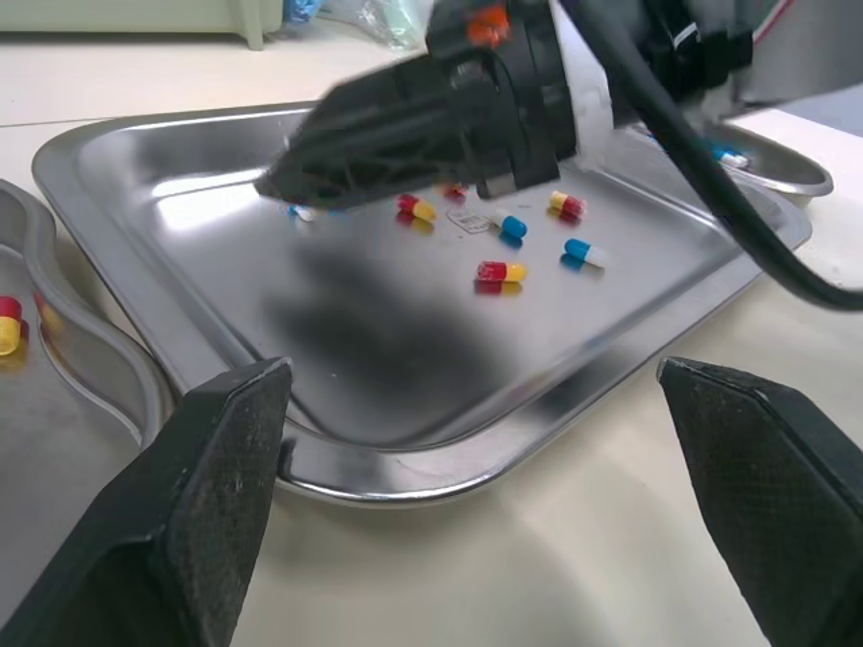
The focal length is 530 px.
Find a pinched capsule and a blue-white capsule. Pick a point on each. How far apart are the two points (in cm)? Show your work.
Pinched capsule: pixel (490, 272), depth ~ 20.5 cm
Blue-white capsule: pixel (576, 248), depth ~ 23.2 cm
Gap in the image plane ~ 4.3 cm
Depth gap = 23.2 - 20.5 = 2.7 cm
Straight-line distance = sqrt(gap in the image plane**2 + depth gap**2) = sqrt(4.3**2 + 2.7**2) = 5.1 cm
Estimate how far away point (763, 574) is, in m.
0.072
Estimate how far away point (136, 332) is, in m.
0.123
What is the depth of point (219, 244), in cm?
19.3
